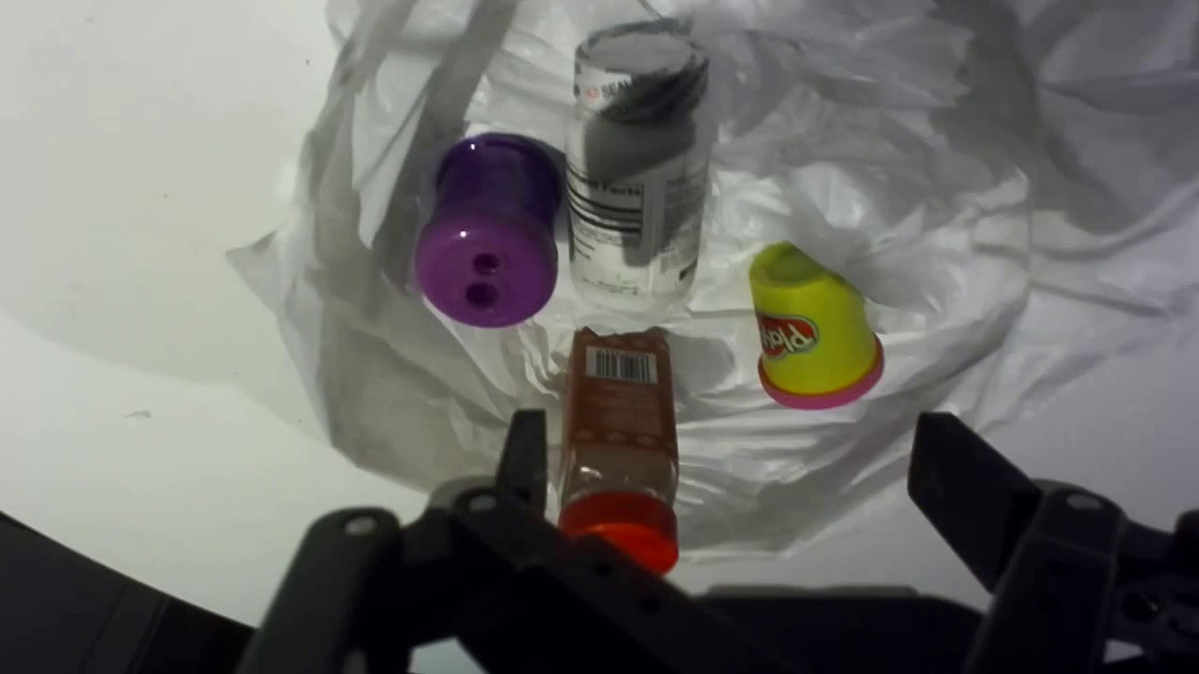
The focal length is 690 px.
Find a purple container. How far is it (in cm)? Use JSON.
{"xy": [484, 246], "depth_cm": 21.1}
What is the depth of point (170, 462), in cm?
39.5
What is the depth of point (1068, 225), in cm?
21.2
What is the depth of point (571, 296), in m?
0.29
